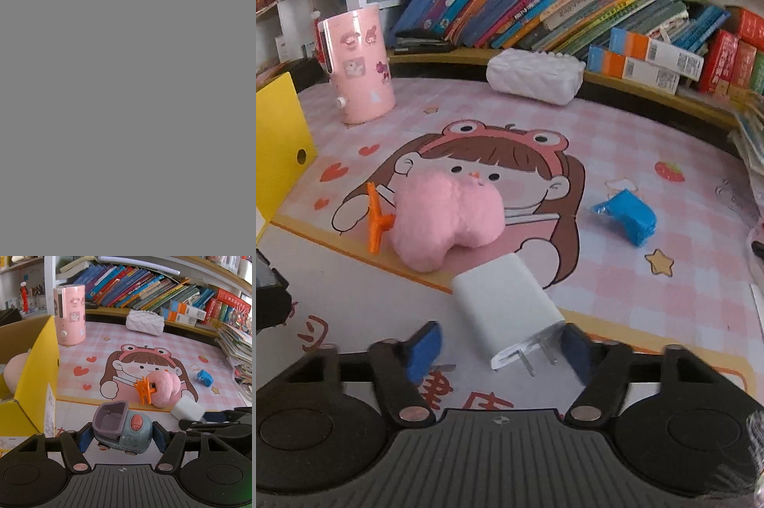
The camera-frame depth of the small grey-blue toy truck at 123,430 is 0.12 m.
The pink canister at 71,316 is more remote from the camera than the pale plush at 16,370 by 0.13 m.
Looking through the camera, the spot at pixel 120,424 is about 0.12 m away.
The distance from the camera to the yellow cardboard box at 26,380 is 0.12 m.
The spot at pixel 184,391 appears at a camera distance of 0.29 m.
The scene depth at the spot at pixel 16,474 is 0.04 m.
